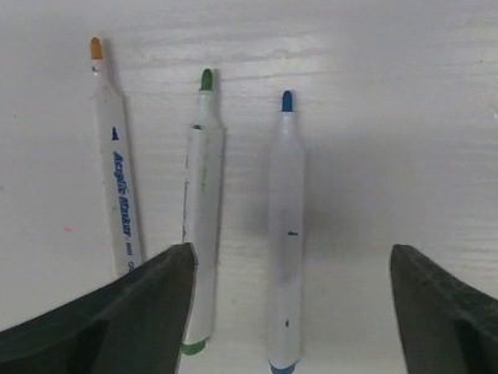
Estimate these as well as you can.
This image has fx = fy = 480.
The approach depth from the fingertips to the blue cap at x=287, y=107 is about five centimetres.
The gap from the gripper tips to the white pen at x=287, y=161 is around four centimetres.
